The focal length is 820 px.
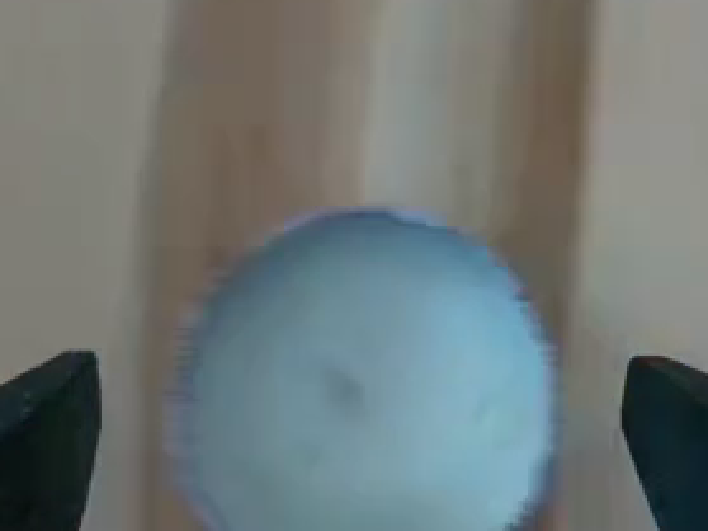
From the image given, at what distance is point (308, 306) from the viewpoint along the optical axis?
13.2 cm

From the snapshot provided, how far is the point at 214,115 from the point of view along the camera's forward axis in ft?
0.55

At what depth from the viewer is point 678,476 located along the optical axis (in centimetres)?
9.8

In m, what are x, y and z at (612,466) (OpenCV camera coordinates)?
(0.048, 0.037, 0.157)

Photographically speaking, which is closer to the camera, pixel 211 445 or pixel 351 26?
pixel 211 445

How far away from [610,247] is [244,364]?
0.255 ft

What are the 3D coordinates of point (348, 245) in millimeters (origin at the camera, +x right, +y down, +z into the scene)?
(-1, -3, 130)

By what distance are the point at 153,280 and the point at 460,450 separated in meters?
0.07

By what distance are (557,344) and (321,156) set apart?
5.9 centimetres

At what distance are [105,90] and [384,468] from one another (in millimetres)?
96

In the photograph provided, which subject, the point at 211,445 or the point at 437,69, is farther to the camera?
the point at 437,69

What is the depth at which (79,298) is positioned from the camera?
0.16 m

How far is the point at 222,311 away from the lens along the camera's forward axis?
12.9 centimetres

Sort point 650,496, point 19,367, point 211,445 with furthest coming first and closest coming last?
point 19,367 > point 211,445 > point 650,496

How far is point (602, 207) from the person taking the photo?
166 mm

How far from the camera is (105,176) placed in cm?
16.3

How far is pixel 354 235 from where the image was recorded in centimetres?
13.0

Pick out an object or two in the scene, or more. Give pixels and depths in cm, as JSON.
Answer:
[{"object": "short tealight cup", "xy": [359, 410], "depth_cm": 13.2}]
